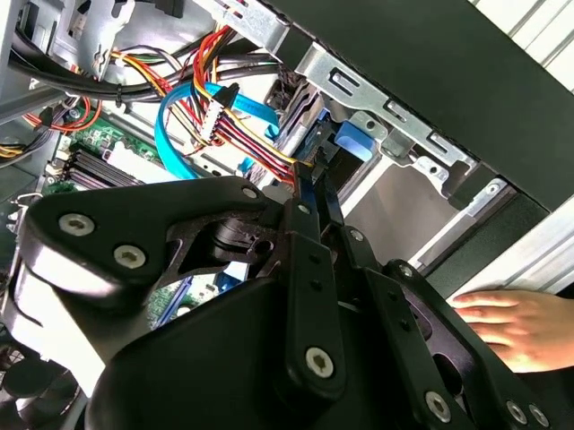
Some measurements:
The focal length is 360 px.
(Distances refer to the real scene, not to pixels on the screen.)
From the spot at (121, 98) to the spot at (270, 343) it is 238 mm.
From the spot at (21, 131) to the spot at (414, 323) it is 369 mm.
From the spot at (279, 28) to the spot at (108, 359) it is 113 mm.
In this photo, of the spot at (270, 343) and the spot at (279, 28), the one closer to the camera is the spot at (270, 343).
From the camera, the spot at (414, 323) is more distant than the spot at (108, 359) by 27 mm.
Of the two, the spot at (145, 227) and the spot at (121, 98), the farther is the spot at (121, 98).
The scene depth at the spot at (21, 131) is 317 mm.
